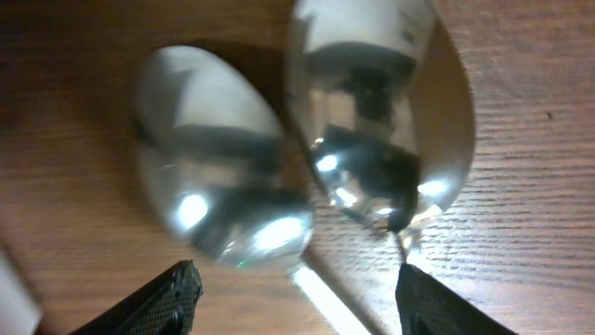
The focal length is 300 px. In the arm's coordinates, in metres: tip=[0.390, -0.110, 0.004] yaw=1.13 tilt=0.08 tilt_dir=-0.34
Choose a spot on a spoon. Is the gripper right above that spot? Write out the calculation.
Spoon: at (230, 207)
Spot straight below the gripper: (294, 246)
Gap right in the picture ≈ -0.017 m
Gap up in the picture ≈ 0.029 m
Picture right, in the arm's axes = (cos(yaw), sin(yaw)) = (cos(1.13), sin(1.13)) = (0.427, 0.904)
Picture up, in the arm's axes = (-sin(yaw), cos(yaw)) = (-0.904, 0.427)
Move = gap right × picture right + gap up × picture up = -0.017 × (0.427, 0.904) + 0.029 × (-0.904, 0.427) = (-0.033, -0.003) m
Target = tip + move = (0.390, -0.110) + (-0.033, -0.003) = (0.357, -0.113) m
Length of the move = √((-0.033)² + (-0.003)²) = 0.033 m
Lined up (within 0.02 m)? 0.033 ≥ 0.02, so no
